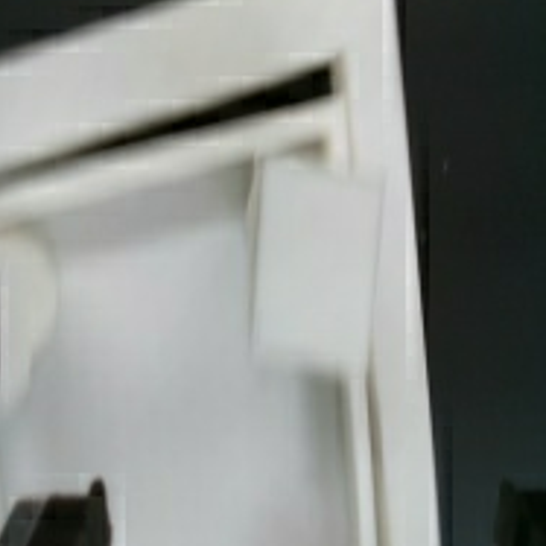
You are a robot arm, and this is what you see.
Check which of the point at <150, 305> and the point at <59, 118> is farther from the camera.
the point at <150, 305>
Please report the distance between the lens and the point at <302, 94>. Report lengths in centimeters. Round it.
19 cm
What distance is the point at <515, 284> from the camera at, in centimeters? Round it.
22 cm
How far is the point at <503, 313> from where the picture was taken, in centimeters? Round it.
22 cm
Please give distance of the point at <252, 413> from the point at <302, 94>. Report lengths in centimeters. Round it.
8 cm
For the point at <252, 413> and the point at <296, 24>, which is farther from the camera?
the point at <252, 413>
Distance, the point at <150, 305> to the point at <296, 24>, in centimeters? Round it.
9 cm
